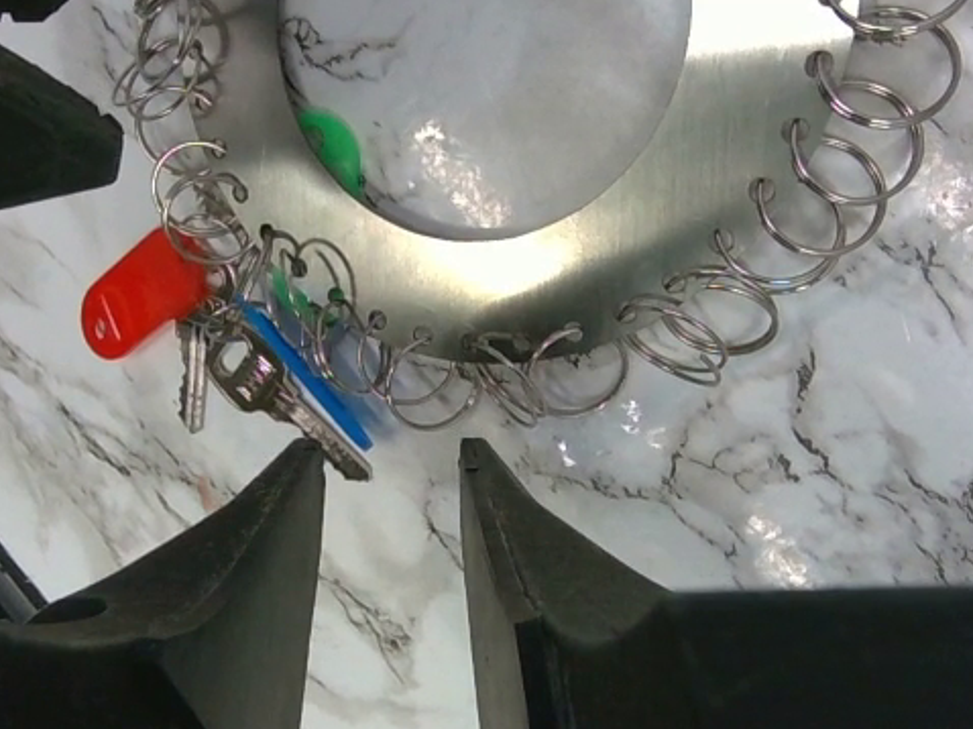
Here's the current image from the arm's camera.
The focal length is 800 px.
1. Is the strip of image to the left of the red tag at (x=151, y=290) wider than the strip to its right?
no
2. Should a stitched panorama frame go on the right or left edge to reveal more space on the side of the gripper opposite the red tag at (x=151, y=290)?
right
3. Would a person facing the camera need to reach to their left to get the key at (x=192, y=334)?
no
